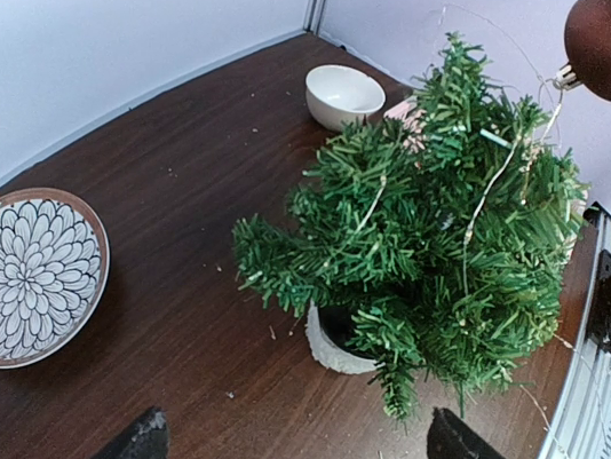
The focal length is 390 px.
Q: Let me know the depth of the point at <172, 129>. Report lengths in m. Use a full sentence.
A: The picture puts the point at <172, 129> at a depth of 0.502 m.
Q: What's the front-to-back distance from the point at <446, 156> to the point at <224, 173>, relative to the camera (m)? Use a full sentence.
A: The point at <224, 173> is more remote from the camera than the point at <446, 156> by 0.309 m.
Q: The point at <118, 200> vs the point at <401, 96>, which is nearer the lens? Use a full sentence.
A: Between the point at <401, 96> and the point at <118, 200>, the nearer to the camera turns out to be the point at <118, 200>.
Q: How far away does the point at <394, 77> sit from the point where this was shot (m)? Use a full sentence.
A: Looking through the camera, the point at <394, 77> is about 0.760 m away.
